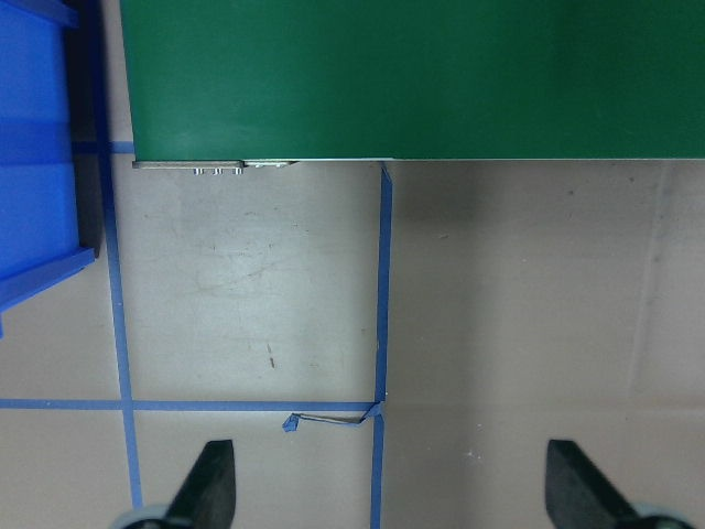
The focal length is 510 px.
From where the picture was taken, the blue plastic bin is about 15 in away.
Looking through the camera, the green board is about 14 in away.
